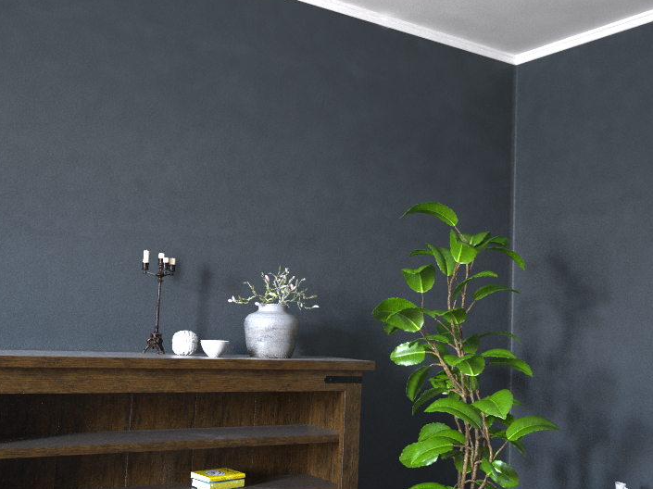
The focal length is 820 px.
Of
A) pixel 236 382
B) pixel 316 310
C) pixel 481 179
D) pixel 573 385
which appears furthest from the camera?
pixel 481 179

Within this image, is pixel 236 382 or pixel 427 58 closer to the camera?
pixel 236 382

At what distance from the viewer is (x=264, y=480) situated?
3.75 meters

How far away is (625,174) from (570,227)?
0.44 m

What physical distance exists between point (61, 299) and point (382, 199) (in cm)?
174

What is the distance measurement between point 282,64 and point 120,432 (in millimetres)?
1895

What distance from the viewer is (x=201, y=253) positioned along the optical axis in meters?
3.77

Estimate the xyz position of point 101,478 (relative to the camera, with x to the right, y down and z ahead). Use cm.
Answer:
(-93, 96, 343)

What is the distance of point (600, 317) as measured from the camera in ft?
14.1

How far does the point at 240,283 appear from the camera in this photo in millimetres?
3870

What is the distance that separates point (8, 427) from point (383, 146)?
228cm

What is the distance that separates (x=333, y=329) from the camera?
13.6 feet

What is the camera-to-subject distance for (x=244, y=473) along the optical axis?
3.56m

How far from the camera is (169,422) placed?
3.60 m

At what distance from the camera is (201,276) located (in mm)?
3765

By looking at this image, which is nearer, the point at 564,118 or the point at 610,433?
the point at 610,433

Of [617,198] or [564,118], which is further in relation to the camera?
[564,118]

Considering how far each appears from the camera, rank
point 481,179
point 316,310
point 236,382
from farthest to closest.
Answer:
point 481,179 > point 316,310 > point 236,382

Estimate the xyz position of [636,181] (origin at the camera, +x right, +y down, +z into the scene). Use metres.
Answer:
(1.59, -0.32, 4.17)

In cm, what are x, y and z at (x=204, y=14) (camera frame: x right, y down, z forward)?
(-57, -108, 384)

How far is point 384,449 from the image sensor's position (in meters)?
4.27

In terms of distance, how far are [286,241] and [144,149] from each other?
820mm

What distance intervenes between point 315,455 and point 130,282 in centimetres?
120
